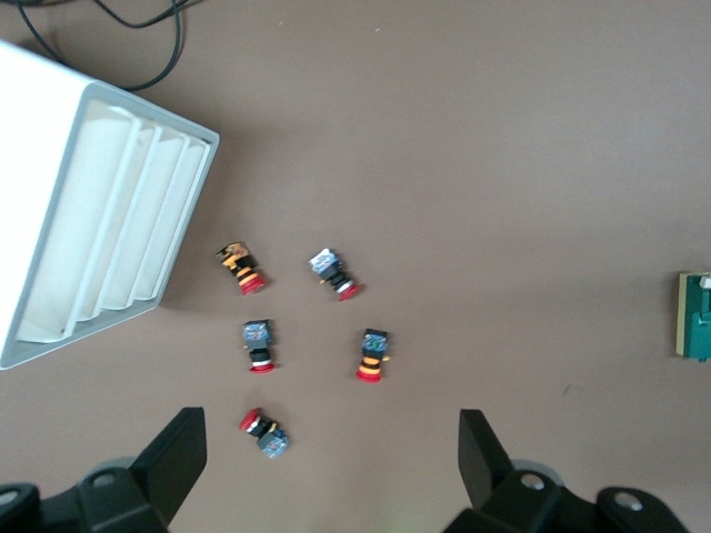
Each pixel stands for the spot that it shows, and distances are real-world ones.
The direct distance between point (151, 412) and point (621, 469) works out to 0.760 m.
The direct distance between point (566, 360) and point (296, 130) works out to 0.532 m.
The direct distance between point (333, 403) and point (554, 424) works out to 0.347 m.
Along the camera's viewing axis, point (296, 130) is 0.632 m out.
